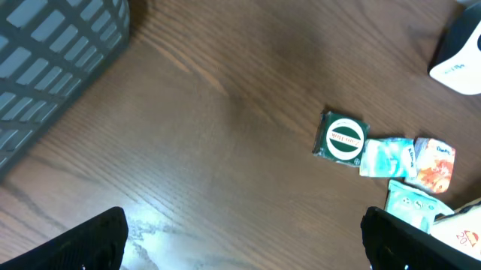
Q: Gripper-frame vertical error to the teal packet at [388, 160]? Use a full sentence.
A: The gripper's vertical error to the teal packet at [388, 160], expressed in its own frame, is 10.5 cm down.
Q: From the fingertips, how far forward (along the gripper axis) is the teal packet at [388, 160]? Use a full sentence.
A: Depth-wise, along the approach, the teal packet at [388, 160] lies in front of the fingers by 21.3 cm.
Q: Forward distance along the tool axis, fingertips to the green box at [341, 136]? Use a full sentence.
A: Only counting the approach direction, the green box at [341, 136] is forward of the fingertip plane by 22.6 cm.
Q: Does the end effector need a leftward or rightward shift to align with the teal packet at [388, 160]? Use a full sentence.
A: The side of the gripper that the teal packet at [388, 160] is on is the right.
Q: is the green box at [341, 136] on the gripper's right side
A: yes
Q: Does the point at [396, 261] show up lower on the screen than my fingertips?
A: Yes.
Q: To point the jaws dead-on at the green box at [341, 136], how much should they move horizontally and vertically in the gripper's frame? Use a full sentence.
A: To line the gripper up with the green box at [341, 136] in its own frame, it should move 13.4 cm right and 7.4 cm down.
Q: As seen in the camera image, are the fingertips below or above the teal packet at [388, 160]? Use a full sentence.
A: The fingertips appear below the teal packet at [388, 160] in the camera image.
